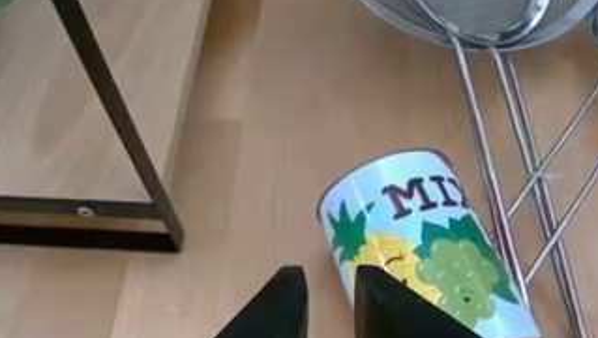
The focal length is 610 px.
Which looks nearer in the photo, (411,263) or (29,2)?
(411,263)

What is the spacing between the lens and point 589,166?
0.318 meters

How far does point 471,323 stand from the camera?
0.210 metres

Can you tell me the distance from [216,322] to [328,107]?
0.453 ft

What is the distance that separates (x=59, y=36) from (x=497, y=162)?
24.5 cm

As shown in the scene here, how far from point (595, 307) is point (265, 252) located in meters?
0.152

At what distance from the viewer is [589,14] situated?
1.143ft

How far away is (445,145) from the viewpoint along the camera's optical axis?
330mm

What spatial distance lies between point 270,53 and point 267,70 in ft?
0.047

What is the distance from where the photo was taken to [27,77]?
0.311 metres

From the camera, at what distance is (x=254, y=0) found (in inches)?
15.91

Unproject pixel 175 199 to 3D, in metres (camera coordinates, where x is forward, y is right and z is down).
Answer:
(0.318, -0.066, 0.016)

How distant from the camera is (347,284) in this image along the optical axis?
0.246m

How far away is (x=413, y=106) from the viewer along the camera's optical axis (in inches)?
13.66

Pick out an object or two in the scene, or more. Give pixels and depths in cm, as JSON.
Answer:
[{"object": "tipped fruit can", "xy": [437, 269], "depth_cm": 22.2}]

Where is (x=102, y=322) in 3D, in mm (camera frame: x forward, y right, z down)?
(280, -93, 72)

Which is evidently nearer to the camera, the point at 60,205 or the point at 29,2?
the point at 60,205

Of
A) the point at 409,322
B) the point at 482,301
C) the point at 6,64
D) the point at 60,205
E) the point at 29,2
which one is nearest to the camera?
the point at 409,322
